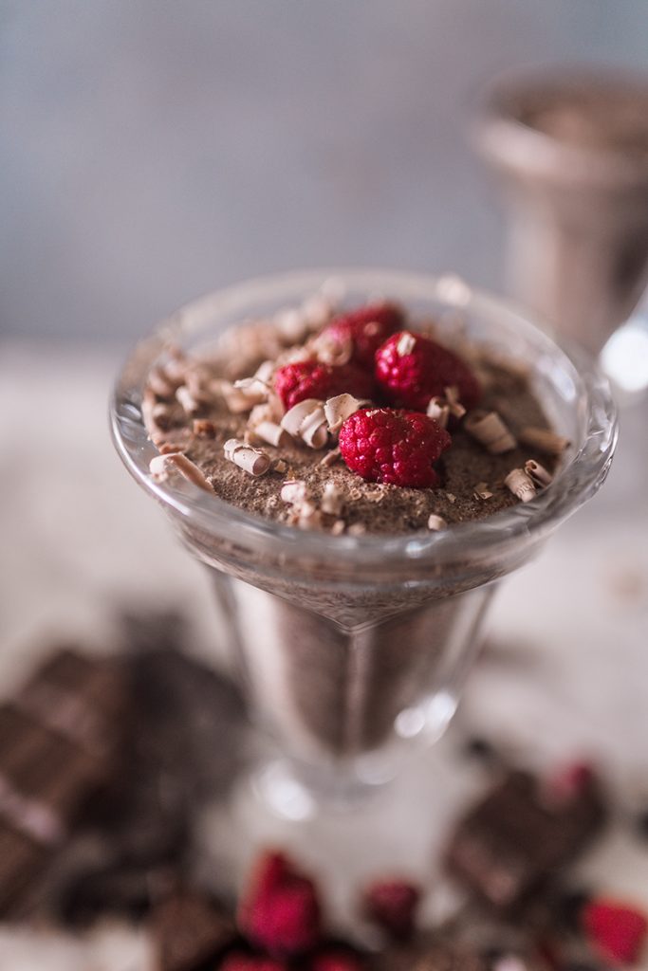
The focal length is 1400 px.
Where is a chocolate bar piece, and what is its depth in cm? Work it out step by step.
Location: (522, 838)
Endpoints: (455, 875), (600, 792)
Apparent size = sqrt((600 - 455)^2 + (875 - 792)^2) = 167 px
Physical size ≈ 3.6 cm
Distance from the camera = focal length * physical size / apparent size = 1400 * 3.6 / 167 = 30.2 cm
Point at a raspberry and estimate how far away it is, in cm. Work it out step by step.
Location: (393, 446)
Endpoints: (340, 436), (439, 454)
Apparent size = sqrt((439 - 340)^2 + (454 - 436)^2) = 101 px
Physical size ≈ 1.8 cm
Distance from the camera = focal length * physical size / apparent size = 1400 * 1.8 / 101 = 25.0 cm
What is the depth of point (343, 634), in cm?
26.9
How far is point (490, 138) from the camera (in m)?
0.407
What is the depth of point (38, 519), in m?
0.394
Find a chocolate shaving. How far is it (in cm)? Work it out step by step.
Location: (178, 467)
Endpoints: (151, 460), (211, 486)
Apparent size = sqrt((211 - 151)^2 + (486 - 460)^2) = 65 px
Physical size ≈ 1.2 cm
Distance from the camera = focal length * physical size / apparent size = 1400 * 1.2 / 65 = 25.8 cm
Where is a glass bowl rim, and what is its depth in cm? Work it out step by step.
Location: (374, 543)
Endpoints: (114, 431), (611, 447)
Apparent size = sqrt((611 - 114)^2 + (447 - 431)^2) = 497 px
Physical size ≈ 8.8 cm
Distance from the camera = focal length * physical size / apparent size = 1400 * 8.8 / 497 = 24.8 cm
